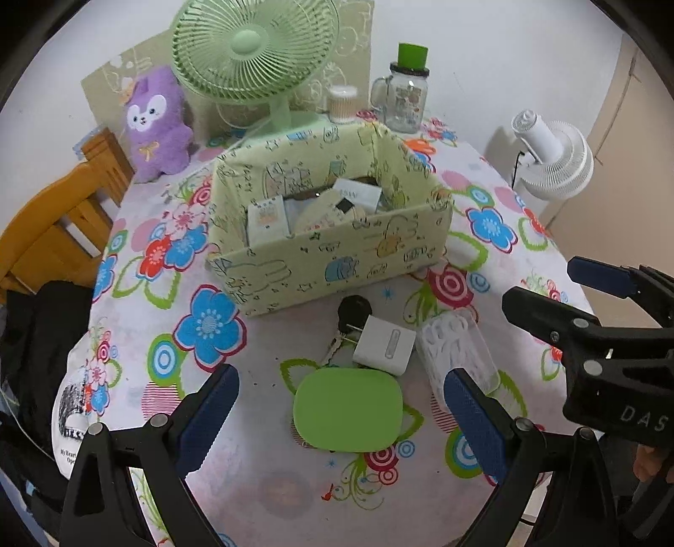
What distance separates the spot at (370, 498) from the camera? -> 16.7 centimeters.
Point to a patterned storage box. -> (332, 252)
Is the spot at (338, 353) at less than 30 centimeters from the camera? -> Yes.
Do you see a white charger anywhere? -> Yes.
